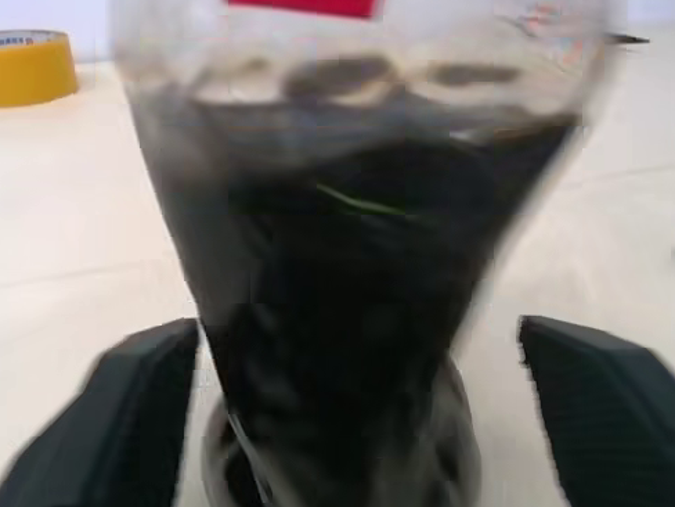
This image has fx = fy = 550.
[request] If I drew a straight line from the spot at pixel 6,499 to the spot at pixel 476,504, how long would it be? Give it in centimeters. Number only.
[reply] 8.8
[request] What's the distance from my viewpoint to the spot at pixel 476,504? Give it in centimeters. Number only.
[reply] 11.2
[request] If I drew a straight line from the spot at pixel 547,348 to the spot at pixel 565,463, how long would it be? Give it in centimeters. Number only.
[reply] 1.8
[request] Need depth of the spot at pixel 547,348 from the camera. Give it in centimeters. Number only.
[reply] 9.1
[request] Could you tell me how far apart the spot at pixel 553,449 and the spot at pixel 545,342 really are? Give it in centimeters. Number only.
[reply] 1.7
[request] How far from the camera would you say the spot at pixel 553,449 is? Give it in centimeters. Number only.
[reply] 8.9
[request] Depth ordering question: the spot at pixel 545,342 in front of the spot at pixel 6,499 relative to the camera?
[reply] No
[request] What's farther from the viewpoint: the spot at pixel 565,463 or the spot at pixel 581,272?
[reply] spot at pixel 581,272
